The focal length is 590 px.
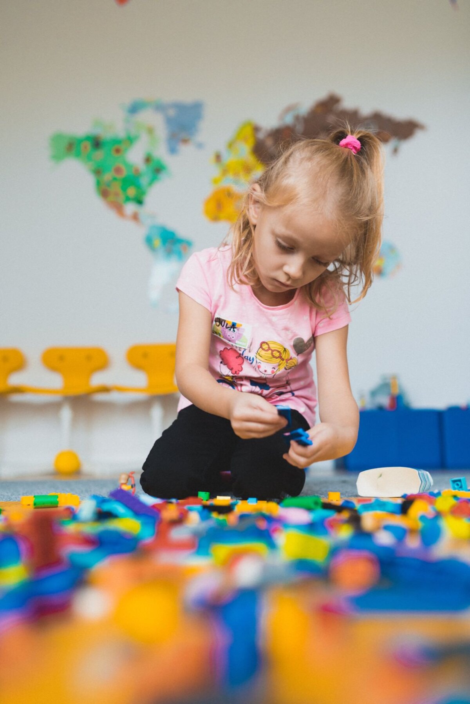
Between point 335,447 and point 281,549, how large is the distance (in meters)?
0.33

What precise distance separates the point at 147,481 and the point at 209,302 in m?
0.35

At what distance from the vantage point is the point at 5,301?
2.82 metres

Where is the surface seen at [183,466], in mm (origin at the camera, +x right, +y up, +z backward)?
(-92, -206, -1056)

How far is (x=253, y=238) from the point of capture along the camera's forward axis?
39.6 inches

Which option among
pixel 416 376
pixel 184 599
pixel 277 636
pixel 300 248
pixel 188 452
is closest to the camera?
pixel 277 636

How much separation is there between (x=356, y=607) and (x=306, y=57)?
3.04 metres

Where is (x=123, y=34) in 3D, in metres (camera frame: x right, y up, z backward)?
(-0.55, 1.57, -2.91)

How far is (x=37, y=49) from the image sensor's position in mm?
2908

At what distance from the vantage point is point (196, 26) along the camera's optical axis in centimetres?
293

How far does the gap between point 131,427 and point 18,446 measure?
532 millimetres

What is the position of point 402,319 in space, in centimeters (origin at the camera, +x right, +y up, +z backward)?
(82, 16, -286)

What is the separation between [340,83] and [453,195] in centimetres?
79

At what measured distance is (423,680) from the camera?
28 cm

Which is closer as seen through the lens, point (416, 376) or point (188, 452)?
point (188, 452)

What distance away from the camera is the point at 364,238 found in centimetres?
100

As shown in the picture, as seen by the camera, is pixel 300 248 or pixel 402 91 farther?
pixel 402 91

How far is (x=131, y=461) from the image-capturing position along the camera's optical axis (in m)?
2.76

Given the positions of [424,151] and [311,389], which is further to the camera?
[424,151]

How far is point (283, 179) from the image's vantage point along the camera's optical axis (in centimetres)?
94

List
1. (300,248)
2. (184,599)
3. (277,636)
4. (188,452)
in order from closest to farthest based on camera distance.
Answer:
(277,636), (184,599), (300,248), (188,452)

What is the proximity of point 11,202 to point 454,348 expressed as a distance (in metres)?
2.27

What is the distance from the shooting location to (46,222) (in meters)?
2.87
